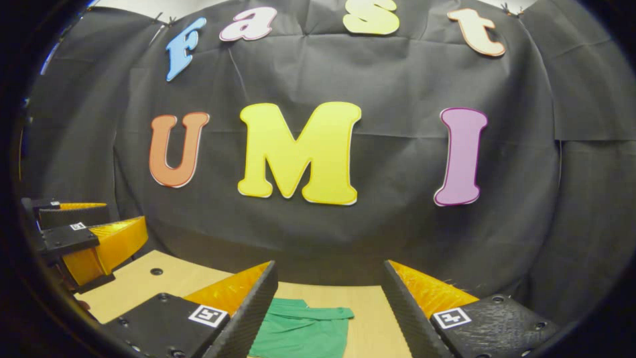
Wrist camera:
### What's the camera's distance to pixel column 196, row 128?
24.0 inches

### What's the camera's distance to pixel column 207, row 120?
23.9 inches

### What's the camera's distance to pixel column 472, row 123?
18.6 inches

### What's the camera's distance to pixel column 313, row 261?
23.7 inches

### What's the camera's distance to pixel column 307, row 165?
22.4 inches

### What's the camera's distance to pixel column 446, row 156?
19.5 inches

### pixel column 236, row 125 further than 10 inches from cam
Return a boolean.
True

